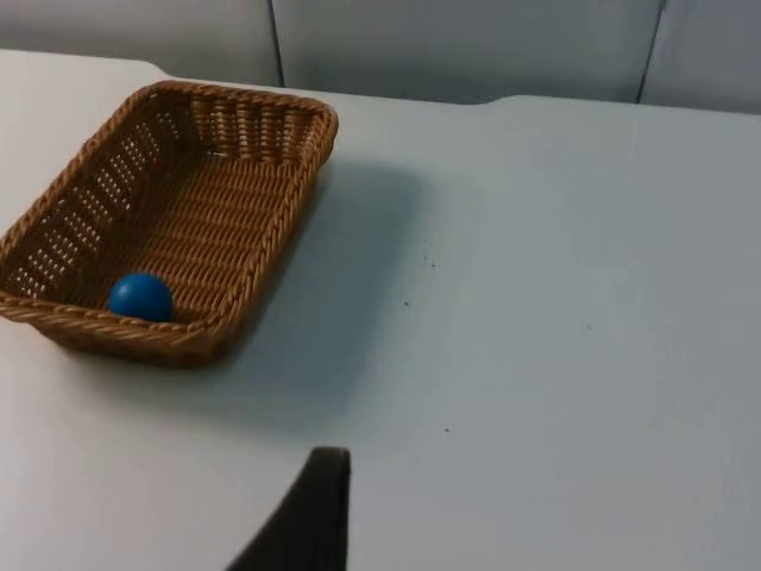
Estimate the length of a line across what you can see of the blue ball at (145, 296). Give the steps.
Real size ≈ 3.9 cm
Edge pixels: (112, 290), (171, 301)
Size in the image = √((171 − 112)² + (301 − 290)²) = 60 px
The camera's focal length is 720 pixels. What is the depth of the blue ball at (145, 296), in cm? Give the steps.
Depth = focal length × real size / size in the image = 720 × 3.9 / 60 = 46.8 cm
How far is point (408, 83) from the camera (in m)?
0.828
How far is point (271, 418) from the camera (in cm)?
47.7
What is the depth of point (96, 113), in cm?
74.8
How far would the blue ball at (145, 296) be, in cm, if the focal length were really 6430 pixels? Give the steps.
Depth = focal length × real size / size in the image = 6430 × 3.9 / 60 = 417.9 cm
